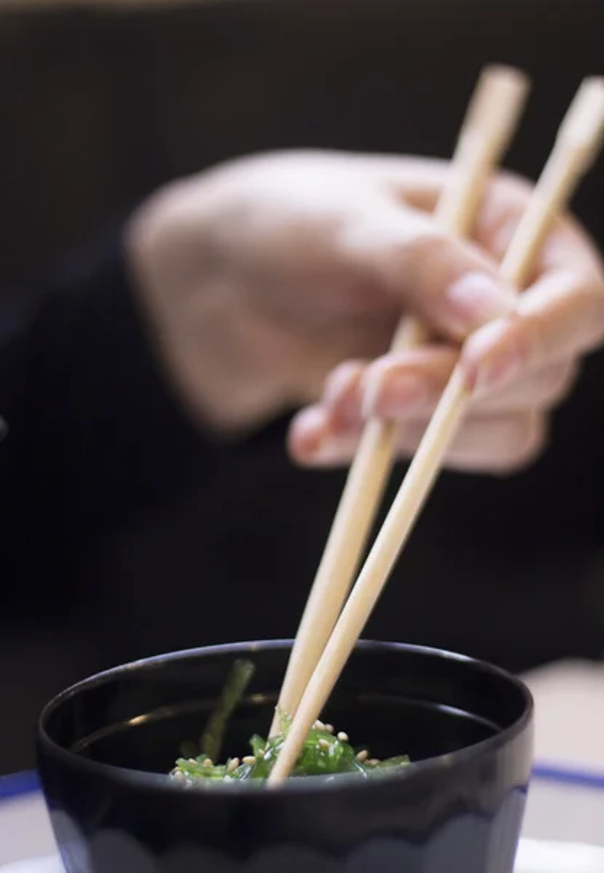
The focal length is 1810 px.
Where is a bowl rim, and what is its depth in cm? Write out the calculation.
Pixel: (303, 783)
Opposite edges: (37, 735), (530, 718)
Span in pixels = √((530 - 37)² + (735 - 718)²) = 493 px
True span ≈ 10.6 cm
Distance from the camera = focal length × true span / span in pixels = 1810 × 10.6 / 493 = 38.9 cm
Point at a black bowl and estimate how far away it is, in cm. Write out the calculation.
Pixel: (304, 812)
Opposite edges: (42, 773), (527, 764)
Span in pixels = √((527 - 42)² + (773 - 764)²) = 485 px
True span ≈ 10.7 cm
Distance from the camera = focal length × true span / span in pixels = 1810 × 10.7 / 485 = 39.9 cm
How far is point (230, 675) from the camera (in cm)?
44.6
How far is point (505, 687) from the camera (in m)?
0.42
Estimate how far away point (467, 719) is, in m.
0.44
